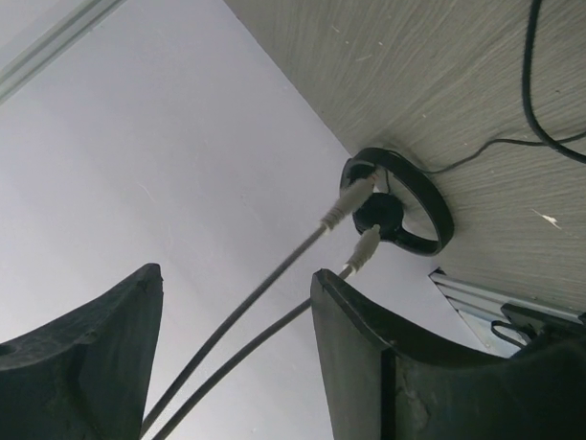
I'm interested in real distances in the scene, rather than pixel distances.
**The spot at x=18, y=25 from the spot at x=268, y=346, distance? No need to be exact.**
Around 68 centimeters, point to point.

**depth of the spot at x=18, y=25
No need to be exact.**
The spot at x=18, y=25 sits about 63 centimeters away.

**what is distance of the spot at x=268, y=346 to the camera
No need to be exact.**
Approximately 72 centimeters.

**Which is nearer to the camera, would you say: the spot at x=471, y=46 or the spot at x=69, y=289?**
The spot at x=471, y=46.

**Compute the depth of the spot at x=549, y=252 in camera coordinates. No need to be exact.**
36 centimeters or so.

